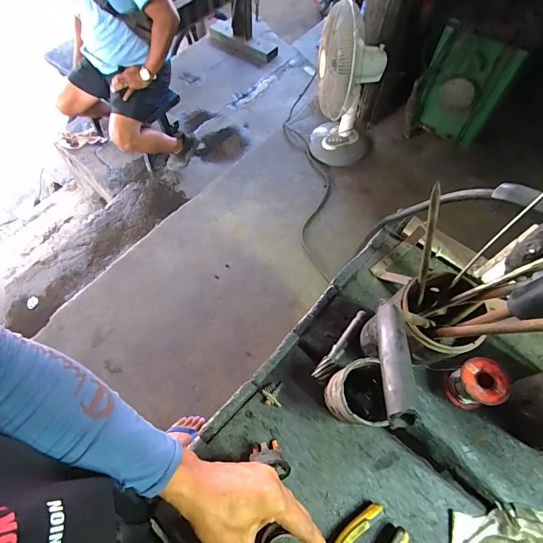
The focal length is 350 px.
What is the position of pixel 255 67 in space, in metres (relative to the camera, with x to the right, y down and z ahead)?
(-0.118, -1.419, 2.499)

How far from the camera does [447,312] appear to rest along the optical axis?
0.365 m

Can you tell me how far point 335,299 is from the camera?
0.533 m

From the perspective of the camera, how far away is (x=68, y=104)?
1849mm

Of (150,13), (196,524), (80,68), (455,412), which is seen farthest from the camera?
(80,68)

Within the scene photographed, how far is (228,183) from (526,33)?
4.032ft

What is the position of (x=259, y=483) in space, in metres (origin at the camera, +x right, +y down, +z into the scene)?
(-0.012, 0.208, 0.343)

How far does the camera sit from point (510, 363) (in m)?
0.518

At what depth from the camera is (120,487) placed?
31.7 cm

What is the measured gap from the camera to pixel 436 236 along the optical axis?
0.563 m

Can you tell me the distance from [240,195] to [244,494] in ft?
4.845

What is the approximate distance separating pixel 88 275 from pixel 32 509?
1.748 m

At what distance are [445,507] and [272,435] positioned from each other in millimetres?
215

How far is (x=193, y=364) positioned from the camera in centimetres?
130.6

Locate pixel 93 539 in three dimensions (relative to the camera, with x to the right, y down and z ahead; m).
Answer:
(-0.132, 0.199, 0.249)

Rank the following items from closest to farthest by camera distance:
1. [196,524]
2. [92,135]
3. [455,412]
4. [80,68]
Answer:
[196,524], [455,412], [80,68], [92,135]

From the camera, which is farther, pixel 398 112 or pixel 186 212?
pixel 398 112

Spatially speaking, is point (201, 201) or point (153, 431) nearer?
point (153, 431)

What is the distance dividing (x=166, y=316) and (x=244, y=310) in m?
0.317

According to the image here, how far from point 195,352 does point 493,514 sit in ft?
3.493

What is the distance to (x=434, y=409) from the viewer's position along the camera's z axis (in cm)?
47.0

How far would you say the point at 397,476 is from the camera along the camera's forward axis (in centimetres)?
44.0

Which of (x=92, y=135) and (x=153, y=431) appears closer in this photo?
(x=153, y=431)
